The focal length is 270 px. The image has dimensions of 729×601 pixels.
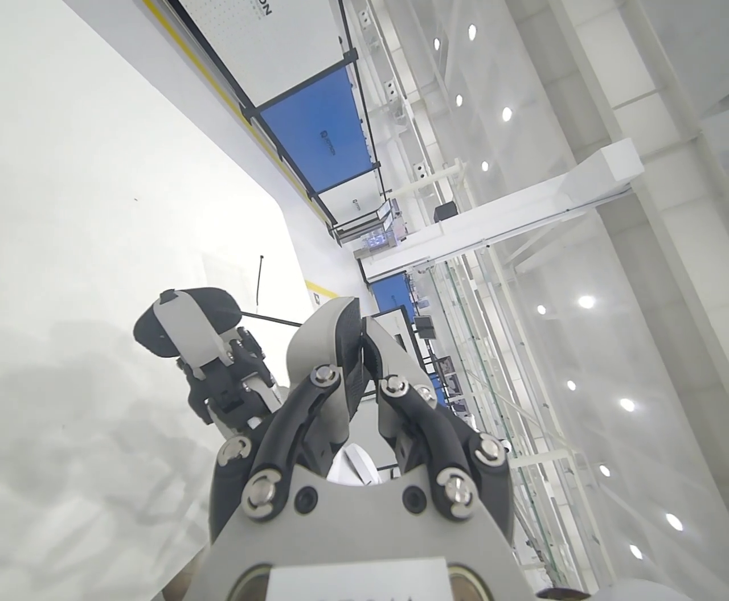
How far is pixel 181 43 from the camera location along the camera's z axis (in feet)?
5.134

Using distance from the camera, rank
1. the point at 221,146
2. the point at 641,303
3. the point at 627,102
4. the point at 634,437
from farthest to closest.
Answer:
the point at 634,437 > the point at 641,303 > the point at 627,102 > the point at 221,146

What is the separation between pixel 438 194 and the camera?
14.031 ft

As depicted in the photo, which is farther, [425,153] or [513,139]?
[425,153]

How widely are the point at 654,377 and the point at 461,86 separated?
176.00 inches

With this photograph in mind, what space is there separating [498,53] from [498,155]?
1.102 metres

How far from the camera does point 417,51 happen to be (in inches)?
158.53

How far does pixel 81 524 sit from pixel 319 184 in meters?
3.275

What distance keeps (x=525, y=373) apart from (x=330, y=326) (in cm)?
512.1

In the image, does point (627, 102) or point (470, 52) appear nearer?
point (627, 102)

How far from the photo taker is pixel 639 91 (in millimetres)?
2088

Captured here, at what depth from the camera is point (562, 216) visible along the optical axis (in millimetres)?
2939

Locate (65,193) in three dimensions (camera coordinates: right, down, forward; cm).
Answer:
(-25.7, -10.9, 21.7)

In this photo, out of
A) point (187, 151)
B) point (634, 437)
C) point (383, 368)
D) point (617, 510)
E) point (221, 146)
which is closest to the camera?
point (383, 368)

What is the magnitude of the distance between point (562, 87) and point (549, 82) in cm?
19.4

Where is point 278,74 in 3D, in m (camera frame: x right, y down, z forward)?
(-0.615, -1.808, 1.887)

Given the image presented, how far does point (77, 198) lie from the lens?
0.740 feet

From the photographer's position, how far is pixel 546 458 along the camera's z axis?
12.804 feet

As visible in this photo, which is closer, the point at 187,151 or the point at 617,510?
the point at 187,151

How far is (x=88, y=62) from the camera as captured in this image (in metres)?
0.269

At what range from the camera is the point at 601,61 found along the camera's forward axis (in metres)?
2.137

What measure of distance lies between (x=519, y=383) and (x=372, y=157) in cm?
428.1

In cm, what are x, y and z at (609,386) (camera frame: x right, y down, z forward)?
(299.5, 82.0, 305.2)
